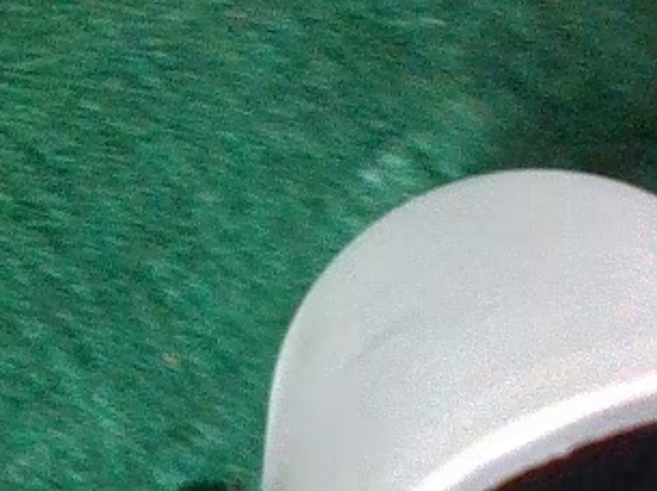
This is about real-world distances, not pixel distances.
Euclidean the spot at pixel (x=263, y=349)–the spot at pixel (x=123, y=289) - 3.0 centimeters
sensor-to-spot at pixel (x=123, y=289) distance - 25.6 centimeters
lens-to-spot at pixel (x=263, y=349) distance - 25.9 centimeters
